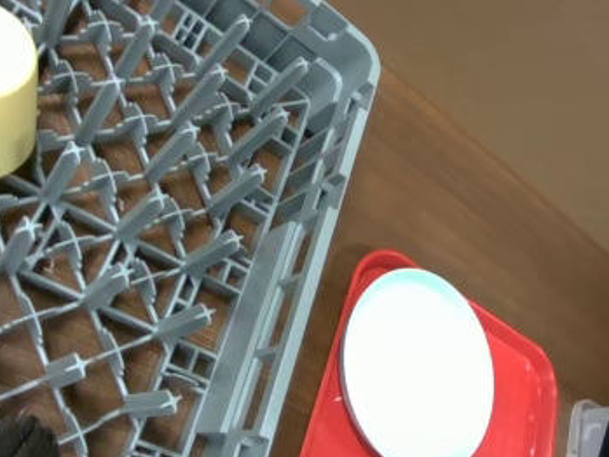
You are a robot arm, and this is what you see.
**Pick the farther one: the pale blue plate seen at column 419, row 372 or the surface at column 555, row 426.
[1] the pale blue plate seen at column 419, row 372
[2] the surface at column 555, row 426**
2

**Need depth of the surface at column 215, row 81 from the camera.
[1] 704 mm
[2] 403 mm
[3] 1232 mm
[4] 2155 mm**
2

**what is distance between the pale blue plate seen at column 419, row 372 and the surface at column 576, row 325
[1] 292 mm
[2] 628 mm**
1

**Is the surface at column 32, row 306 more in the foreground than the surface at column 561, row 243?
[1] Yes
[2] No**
1

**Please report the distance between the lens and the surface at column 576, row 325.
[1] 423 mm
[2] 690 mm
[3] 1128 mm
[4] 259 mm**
2

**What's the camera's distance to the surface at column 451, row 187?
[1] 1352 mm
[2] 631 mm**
2

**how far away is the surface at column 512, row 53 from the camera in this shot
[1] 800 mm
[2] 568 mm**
2

